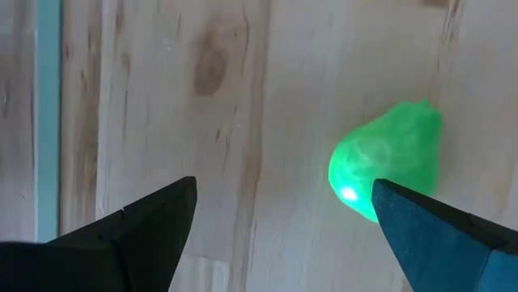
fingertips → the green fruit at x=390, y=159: 4.8 centimetres.
